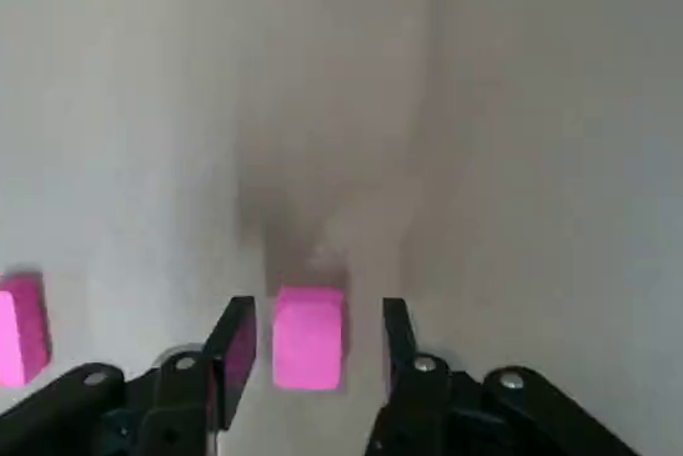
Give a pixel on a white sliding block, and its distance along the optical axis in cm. White sliding block not found
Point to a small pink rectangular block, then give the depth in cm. (306, 339), 16.6 cm
